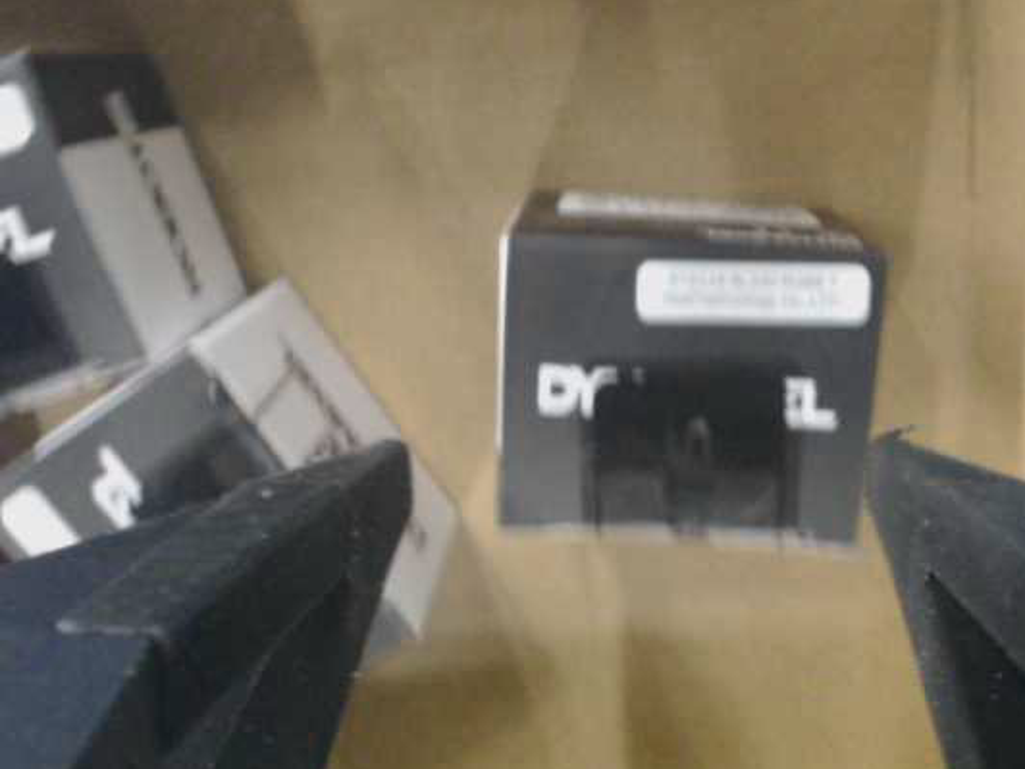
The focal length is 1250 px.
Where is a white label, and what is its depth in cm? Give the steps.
Pixel: (754, 293)
Endpoints: (636, 291), (869, 295)
Span in pixels = √((869 − 636)² + (295 − 291)²) = 233 px
Physical span ≈ 3.5 cm
Distance from the camera = focal length × physical span ÷ span in pixels = 1250 × 3.5 ÷ 233 = 18.8 cm
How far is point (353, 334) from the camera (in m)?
0.243
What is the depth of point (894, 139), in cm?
23.3
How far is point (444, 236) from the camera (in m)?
0.238
